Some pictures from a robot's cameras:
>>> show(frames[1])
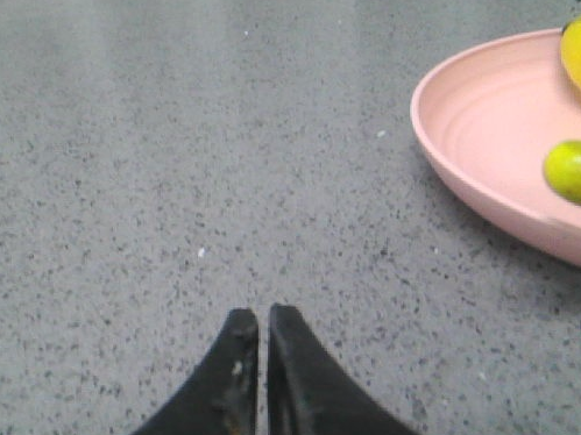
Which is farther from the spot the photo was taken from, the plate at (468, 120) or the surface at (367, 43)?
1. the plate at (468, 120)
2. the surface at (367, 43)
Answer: 2
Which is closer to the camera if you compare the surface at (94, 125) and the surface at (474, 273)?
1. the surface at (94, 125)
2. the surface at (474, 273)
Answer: 2
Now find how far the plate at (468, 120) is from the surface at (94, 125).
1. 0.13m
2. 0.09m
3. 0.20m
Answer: 3
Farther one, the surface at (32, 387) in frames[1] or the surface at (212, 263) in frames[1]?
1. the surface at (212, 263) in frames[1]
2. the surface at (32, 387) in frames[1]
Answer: 1
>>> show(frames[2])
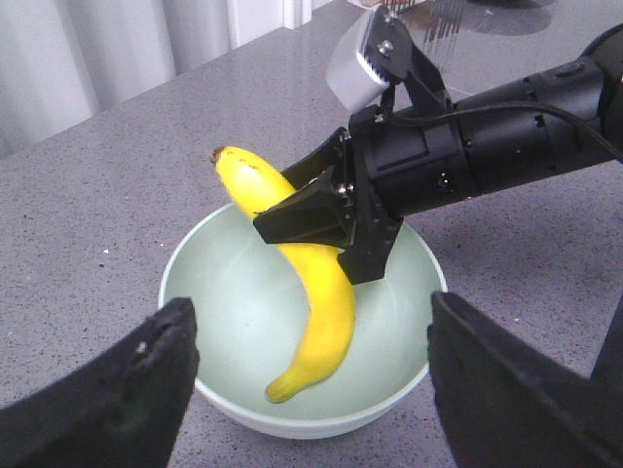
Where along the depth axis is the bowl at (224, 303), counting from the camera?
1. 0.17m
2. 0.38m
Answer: 2
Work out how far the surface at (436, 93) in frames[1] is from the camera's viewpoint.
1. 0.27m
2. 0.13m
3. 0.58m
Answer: 1
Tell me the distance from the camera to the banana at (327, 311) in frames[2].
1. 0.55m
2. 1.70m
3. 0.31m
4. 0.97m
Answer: 3
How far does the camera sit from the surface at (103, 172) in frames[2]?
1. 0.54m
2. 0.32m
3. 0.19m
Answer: 1
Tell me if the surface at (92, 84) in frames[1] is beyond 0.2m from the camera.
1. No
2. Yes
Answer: 2
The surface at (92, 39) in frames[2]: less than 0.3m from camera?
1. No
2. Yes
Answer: 1
